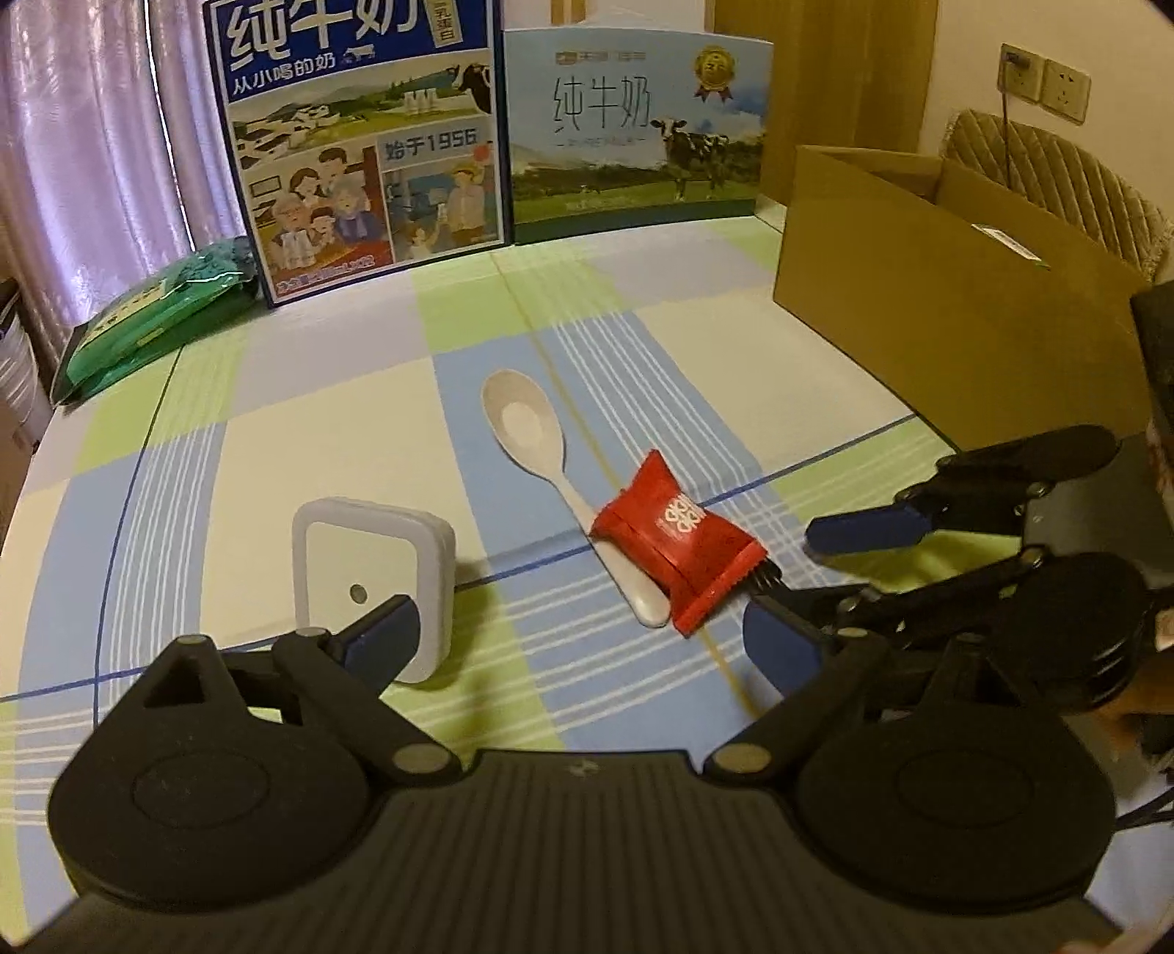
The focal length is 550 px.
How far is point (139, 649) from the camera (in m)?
0.191
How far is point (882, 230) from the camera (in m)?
0.277
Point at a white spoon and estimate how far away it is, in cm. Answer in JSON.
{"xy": [519, 412], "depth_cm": 28.9}
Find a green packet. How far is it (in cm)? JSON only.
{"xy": [202, 293], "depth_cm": 35.2}
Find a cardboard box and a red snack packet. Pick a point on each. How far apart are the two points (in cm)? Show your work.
Cardboard box: pixel (996, 343), depth ≈ 23.2 cm
Red snack packet: pixel (682, 544), depth ≈ 21.3 cm
Difference in the image plane ≈ 21.2 cm
Depth difference = 23.2 - 21.3 = 1.9 cm
Straight-line distance = √(difference in the image plane² + depth difference²) = √(21.2² + 1.9²) = 21.3 cm
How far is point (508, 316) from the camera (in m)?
0.379
